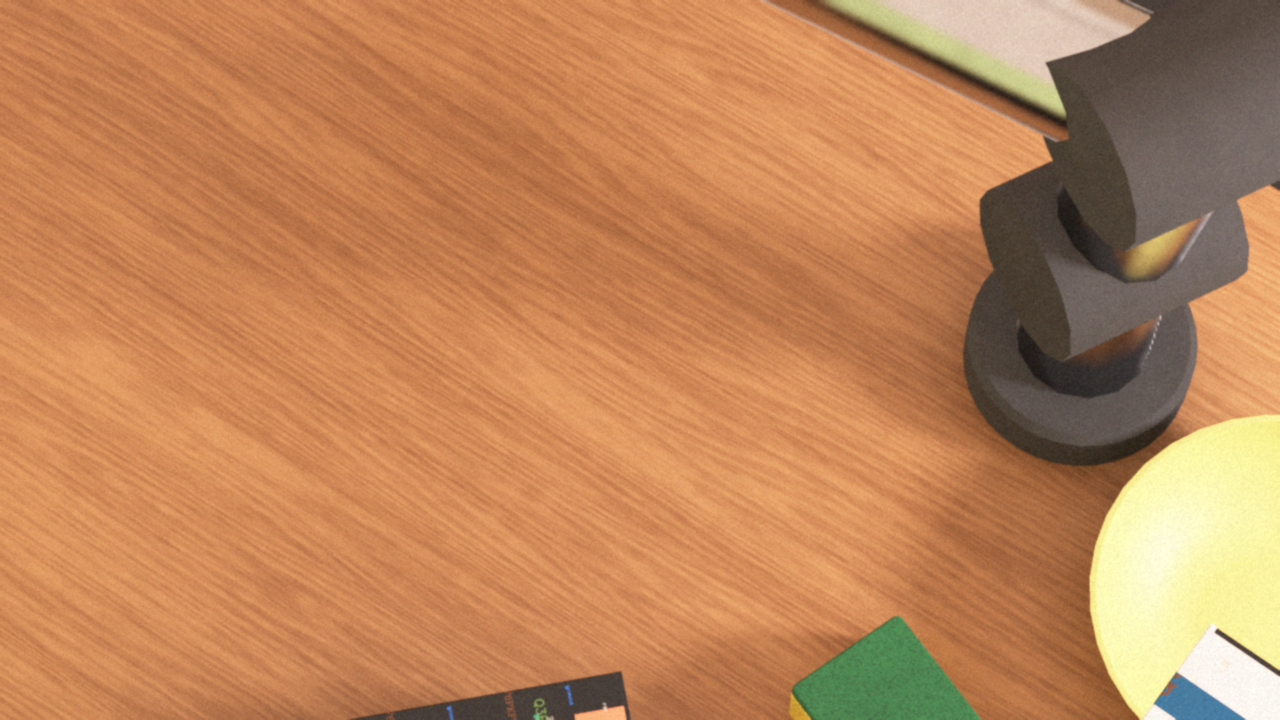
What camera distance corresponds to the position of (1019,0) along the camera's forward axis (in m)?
1.542

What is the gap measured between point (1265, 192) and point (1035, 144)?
0.394 ft

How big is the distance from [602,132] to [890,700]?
350 mm

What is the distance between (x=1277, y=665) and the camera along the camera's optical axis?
1774mm

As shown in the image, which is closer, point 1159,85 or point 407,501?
point 1159,85

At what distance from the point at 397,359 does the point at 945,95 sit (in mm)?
318

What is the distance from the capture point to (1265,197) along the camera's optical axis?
6.159 ft

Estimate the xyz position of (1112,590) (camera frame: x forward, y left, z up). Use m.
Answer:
(1.765, -0.228, -0.111)

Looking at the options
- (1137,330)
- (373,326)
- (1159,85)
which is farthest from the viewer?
(373,326)

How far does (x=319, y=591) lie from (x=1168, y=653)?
0.415 metres

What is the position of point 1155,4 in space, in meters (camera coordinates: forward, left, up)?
(2.972, -0.419, 0.289)

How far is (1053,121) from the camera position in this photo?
1.546 meters

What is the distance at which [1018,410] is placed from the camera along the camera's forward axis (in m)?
1.793

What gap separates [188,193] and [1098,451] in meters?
0.482

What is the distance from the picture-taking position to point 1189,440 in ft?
5.821

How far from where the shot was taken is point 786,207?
73.77 inches

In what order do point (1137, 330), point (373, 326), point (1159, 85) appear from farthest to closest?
point (373, 326) → point (1137, 330) → point (1159, 85)

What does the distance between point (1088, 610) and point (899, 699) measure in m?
0.119

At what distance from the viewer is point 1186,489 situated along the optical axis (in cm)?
179.0

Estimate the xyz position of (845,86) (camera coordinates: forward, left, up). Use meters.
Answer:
(1.901, -0.107, 0.142)

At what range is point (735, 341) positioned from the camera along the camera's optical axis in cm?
184.4

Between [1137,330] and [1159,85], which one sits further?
[1137,330]
